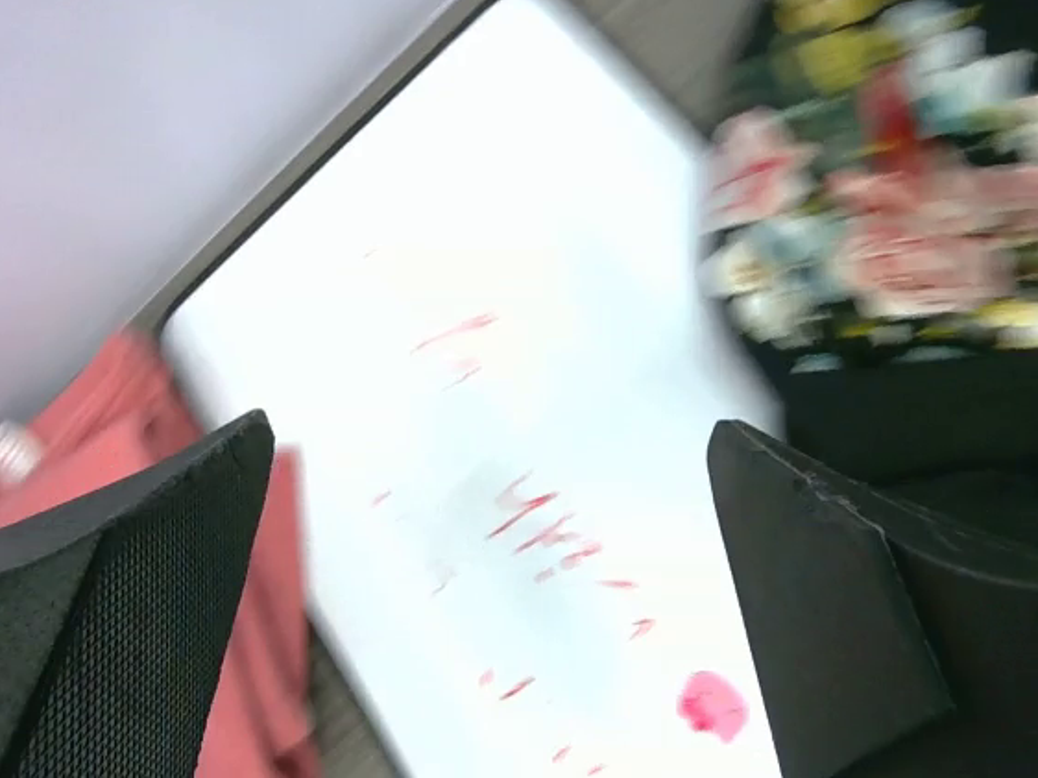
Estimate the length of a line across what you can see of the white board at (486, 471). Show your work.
Physical size ≈ 23.7 cm
Opposite edges: (307, 571), (730, 336)
Apparent size = √((730 − 307)² + (571 − 336)²) = 484 px
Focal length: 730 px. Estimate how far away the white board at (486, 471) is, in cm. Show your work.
Depth = focal length × physical size ÷ apparent size = 730 × 23.7 ÷ 484 = 35.7 cm
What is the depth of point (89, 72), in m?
0.31
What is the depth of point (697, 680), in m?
0.30
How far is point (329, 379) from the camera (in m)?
0.38
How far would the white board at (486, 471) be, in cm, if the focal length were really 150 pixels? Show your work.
Depth = focal length × physical size ÷ apparent size = 150 × 23.7 ÷ 484 = 7.3 cm
